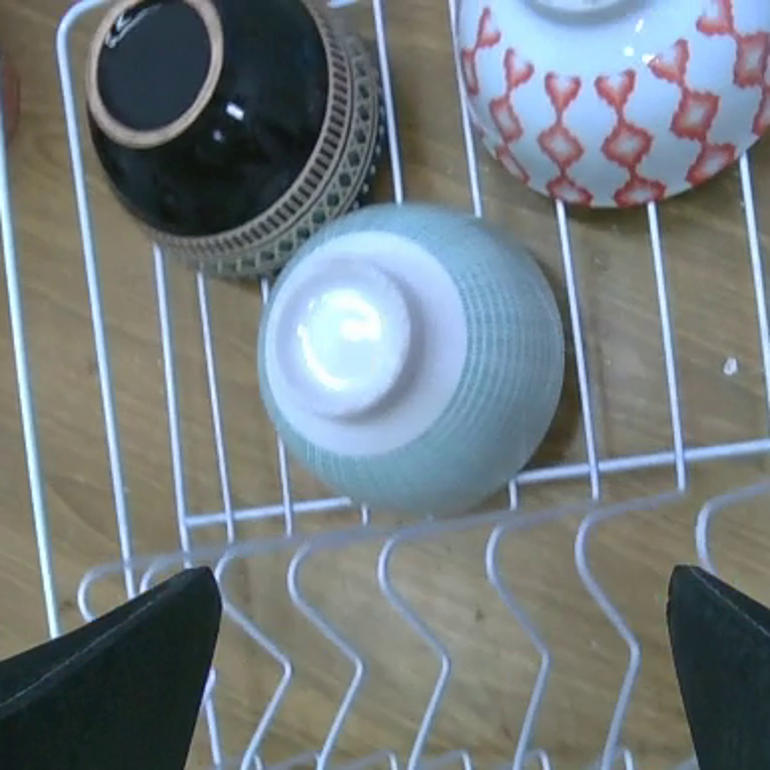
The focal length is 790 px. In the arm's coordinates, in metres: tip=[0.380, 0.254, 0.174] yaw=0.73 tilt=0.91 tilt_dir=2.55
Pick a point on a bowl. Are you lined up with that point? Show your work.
Bowl: pixel (607, 100)
Where the gripper would land if it went straight down: (581, 536)
Offset right in the image ≈ 0.022 m
Offset up in the image ≈ 0.128 m
Image right, in the arm's axes = (cos(yaw), sin(yaw)) = (cos(0.73), sin(0.73)) = (0.745, 0.667)
Image up, in the arm's axes = (-sin(yaw), cos(yaw)) = (-0.667, 0.745)
Move = offset right × image right + offset up × image up = 0.022 × (0.745, 0.667) + 0.128 × (-0.667, 0.745) = (-0.069, 0.110) m
New position = tip + move = (0.380, 0.254) + (-0.069, 0.110) = (0.311, 0.364) m
Length of the move = √((-0.069)² + 0.110²) = 0.130 m
Lined up (within 0.02 m)? 0.130 ≥ 0.02, so no
